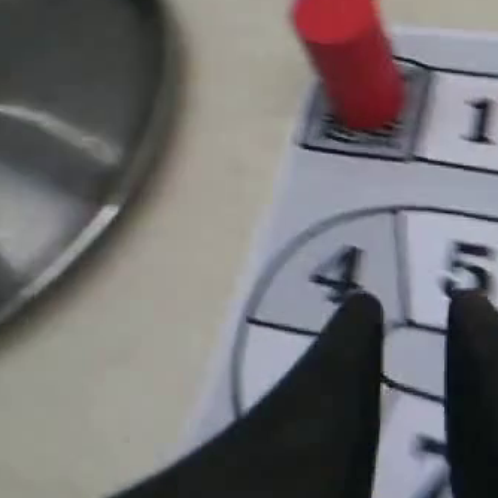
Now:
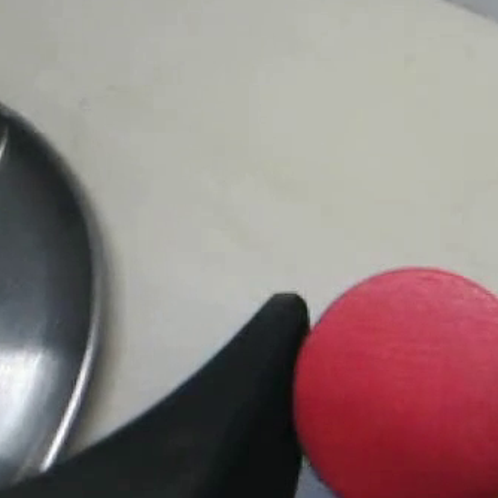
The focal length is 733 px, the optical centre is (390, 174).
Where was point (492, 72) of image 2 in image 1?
out of view
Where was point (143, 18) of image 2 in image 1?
out of view
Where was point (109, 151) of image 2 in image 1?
out of view
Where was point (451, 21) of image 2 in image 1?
out of view
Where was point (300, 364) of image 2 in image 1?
on the gripper
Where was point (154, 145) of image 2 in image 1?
out of view
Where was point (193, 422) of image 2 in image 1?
on the gripper
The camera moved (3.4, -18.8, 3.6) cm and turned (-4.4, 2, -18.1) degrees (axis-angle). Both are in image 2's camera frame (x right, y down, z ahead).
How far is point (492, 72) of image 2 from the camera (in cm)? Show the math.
Same point in image 1: out of view, so can't triangulate
Depth by eye: about 37.6 cm
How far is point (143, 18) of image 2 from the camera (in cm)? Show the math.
Same point in image 1: out of view, so can't triangulate
Depth by eye: about 38.5 cm
